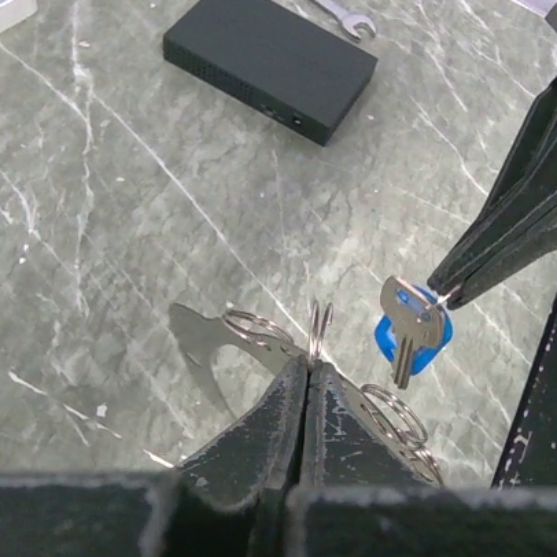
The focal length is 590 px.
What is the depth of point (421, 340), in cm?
18.2
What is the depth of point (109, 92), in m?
0.478
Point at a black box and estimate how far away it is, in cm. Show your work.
Location: (239, 40)
Opposite edges: (187, 13), (352, 103)
Size in the image = sqrt((352 - 187)**2 + (103 - 13)**2) = 188 px
Physical size ~ 16.0 cm
Depth = focal length * physical size / size in the image = 590 * 16.0 / 188 = 50.2 cm
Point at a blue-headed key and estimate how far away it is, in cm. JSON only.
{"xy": [413, 331], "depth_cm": 18.3}
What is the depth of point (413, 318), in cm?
18.1
